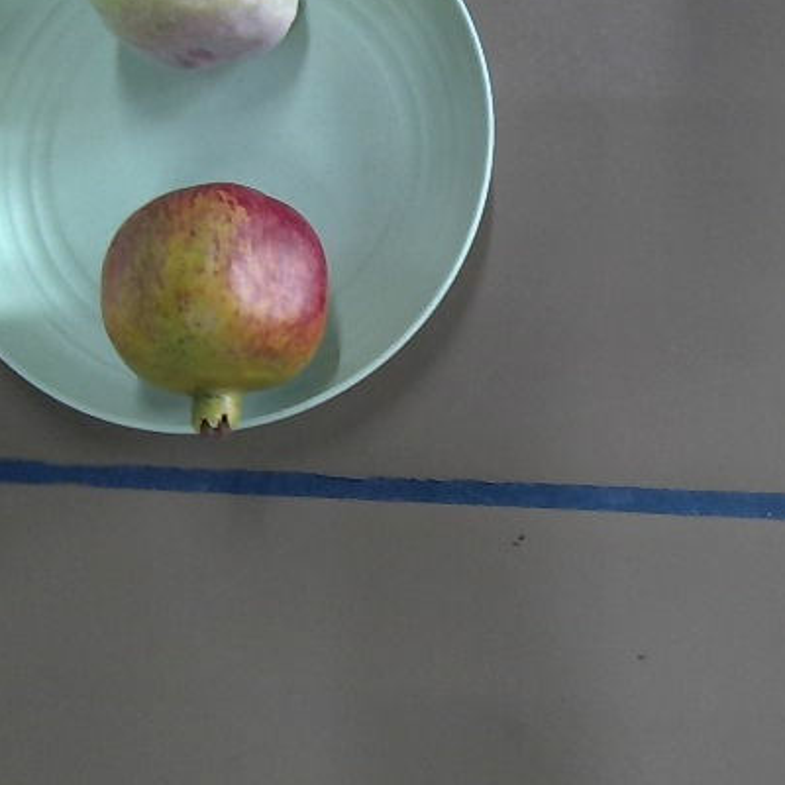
Q1. Determine whether the pomegranate seen at <216, 269> is narrower than 20 centimetres.
A1. Yes.

Q2. What is the distance between the camera and the pomegranate seen at <216, 269> (centimetres)? No need to be exact.
A2. 29 centimetres.

